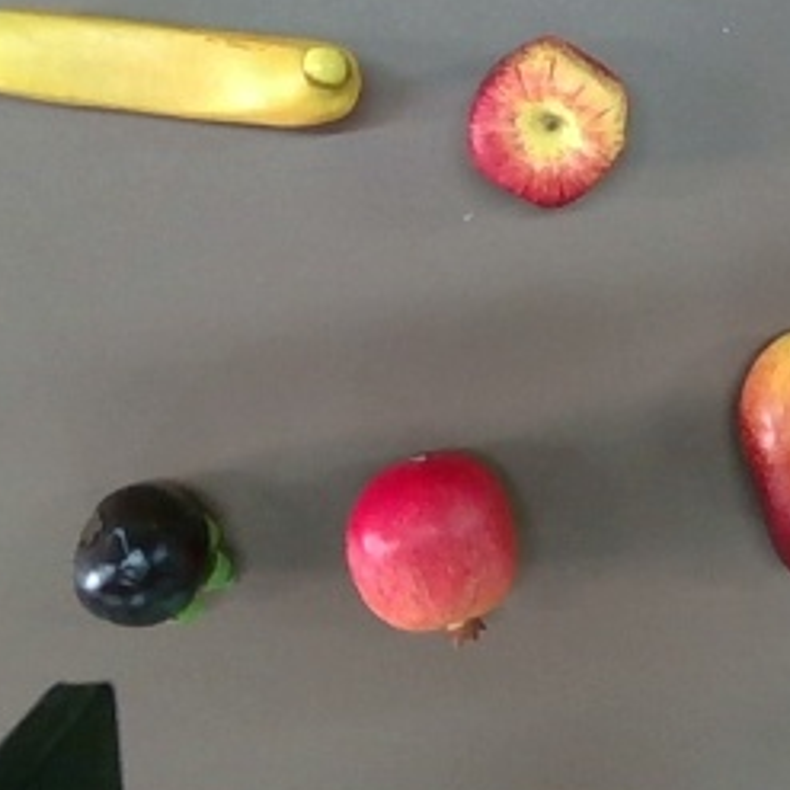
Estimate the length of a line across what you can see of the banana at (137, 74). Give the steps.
Actual span ≈ 3.6 cm
Opposite edges: (134, 110), (143, 24)
Apparent span = √((143 − 134)² + (110 − 24)²) = 86 px
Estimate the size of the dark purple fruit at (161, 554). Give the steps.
Actual span ≈ 6.5 cm
Opposite edges: (75, 554), (225, 554)
Apparent span = 225 − 75 = 150 px
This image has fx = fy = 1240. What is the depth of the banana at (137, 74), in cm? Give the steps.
Depth = focal length × actual span / apparent span = 1240 × 3.6 / 86 = 51.9 cm
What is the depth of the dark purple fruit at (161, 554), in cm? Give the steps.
Depth = focal length × actual span / apparent span = 1240 × 6.5 / 150 = 53.7 cm
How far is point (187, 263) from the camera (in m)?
0.57
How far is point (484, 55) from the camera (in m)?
0.56
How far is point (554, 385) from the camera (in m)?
0.59
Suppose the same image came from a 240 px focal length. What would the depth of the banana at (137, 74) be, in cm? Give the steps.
Depth = focal length × actual span / apparent span = 240 × 3.6 / 86 = 10.0 cm
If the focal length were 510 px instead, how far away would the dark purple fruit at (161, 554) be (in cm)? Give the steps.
Depth = focal length × actual span / apparent span = 510 × 6.5 / 150 = 22.1 cm
